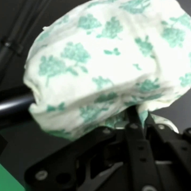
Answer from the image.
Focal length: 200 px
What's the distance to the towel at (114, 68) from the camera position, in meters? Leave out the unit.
0.108
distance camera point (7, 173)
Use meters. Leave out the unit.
0.347
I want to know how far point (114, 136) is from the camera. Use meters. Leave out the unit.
0.119
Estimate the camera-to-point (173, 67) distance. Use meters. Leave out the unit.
0.113
